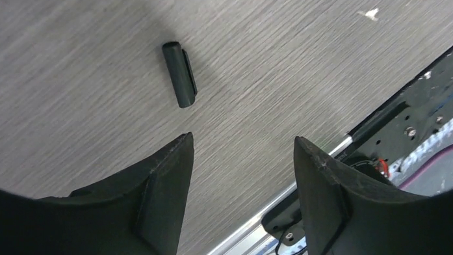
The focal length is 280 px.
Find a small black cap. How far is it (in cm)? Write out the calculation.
Position in the image: (179, 74)
Edge pixels: (171, 41), (190, 105)
Apparent size = √((190 − 171)² + (105 − 41)²) = 67 px
Real size ≈ 4.4 cm
Distance = focal length × real size / apparent size = 280 × 4.4 / 67 = 18.4 cm
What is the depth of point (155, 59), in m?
0.17
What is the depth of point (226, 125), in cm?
22.0
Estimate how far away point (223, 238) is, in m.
0.29
